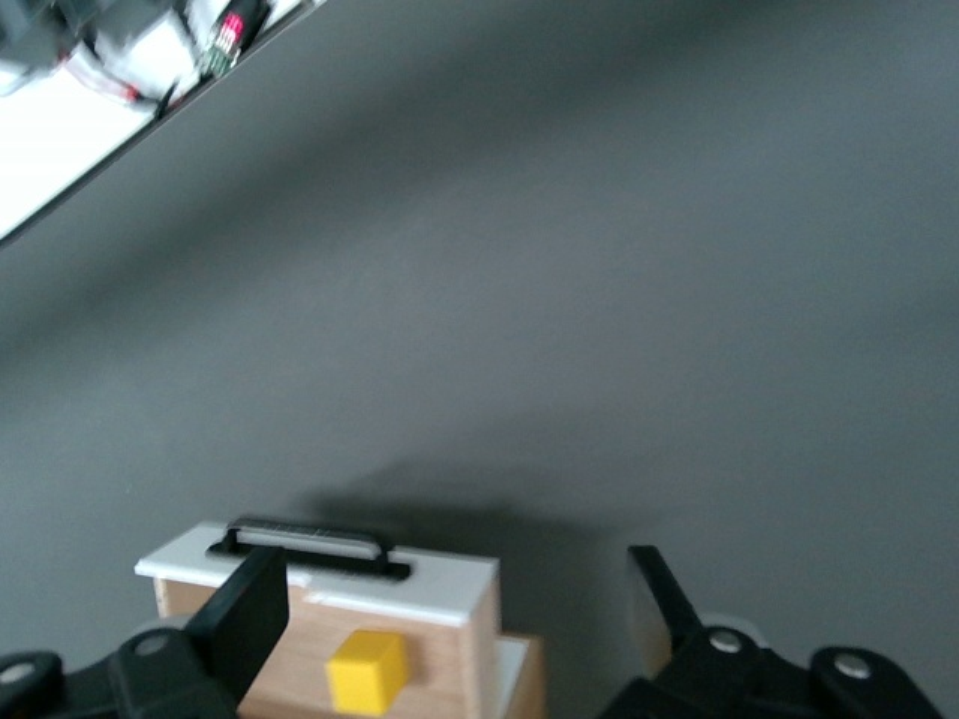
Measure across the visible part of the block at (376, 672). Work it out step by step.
Real size ≈ 7.7 cm
Endpoints: (325, 672), (408, 672)
Size in pixels = 408 − 325 = 83 px
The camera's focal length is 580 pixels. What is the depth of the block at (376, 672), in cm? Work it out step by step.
Depth = focal length × real size / size in pixels = 580 × 7.7 / 83 = 53.8 cm
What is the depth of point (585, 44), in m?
0.466
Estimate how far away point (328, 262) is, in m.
0.576
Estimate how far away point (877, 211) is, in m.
0.440
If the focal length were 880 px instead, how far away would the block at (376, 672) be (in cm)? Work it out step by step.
Depth = focal length × real size / size in pixels = 880 × 7.7 / 83 = 81.6 cm
